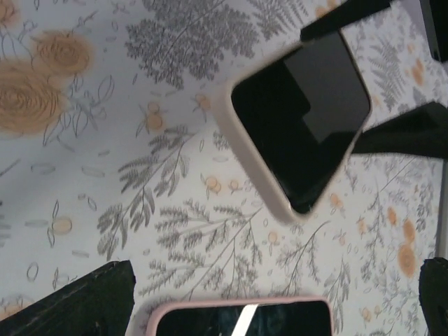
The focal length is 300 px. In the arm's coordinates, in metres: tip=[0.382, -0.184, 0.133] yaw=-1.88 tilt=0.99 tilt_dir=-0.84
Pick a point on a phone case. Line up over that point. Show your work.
Phone case: pixel (174, 306)
Going straight down, the gripper lands at: (153, 280)
Gap right in the image ≈ 0.012 m
Gap up in the image ≈ -0.014 m
Image right, in the arm's axes = (cos(yaw), sin(yaw)) = (cos(-1.88), sin(-1.88)) = (-0.304, -0.953)
Image up, in the arm's axes = (-sin(yaw), cos(yaw)) = (0.953, -0.304)
Move = gap right × image right + gap up × image up = 0.012 × (-0.304, -0.953) + (-0.014) × (0.953, -0.304) = (-0.017, -0.007) m
Goal = tip + move = (0.382, -0.184) + (-0.017, -0.007) = (0.365, -0.191) m
Distance to move = √((-0.017)² + (-0.007)²) = 0.018 m
Lined up to begin with (within 0.02 m)? 0.018 < 0.02, so yes
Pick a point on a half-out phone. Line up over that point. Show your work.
Half-out phone: pixel (291, 110)
Going straight down, the gripper lands at: (153, 280)
Gap right in the image ≈ 0.028 m
Gap up in the image ≈ 0.081 m
Image right, in the arm's axes = (cos(yaw), sin(yaw)) = (cos(-1.88), sin(-1.88)) = (-0.304, -0.953)
Image up, in the arm's axes = (-sin(yaw), cos(yaw)) = (0.953, -0.304)
Move = gap right × image right + gap up × image up = 0.028 × (-0.304, -0.953) + 0.081 × (0.953, -0.304) = (0.069, -0.051) m
Goal = tip + move = (0.382, -0.184) + (0.069, -0.051) = (0.451, -0.235) m
Distance to move = √(0.069² + (-0.051)²) = 0.086 m
Lined up to begin with (within 0.02 m)? 0.086 ≥ 0.02, so no
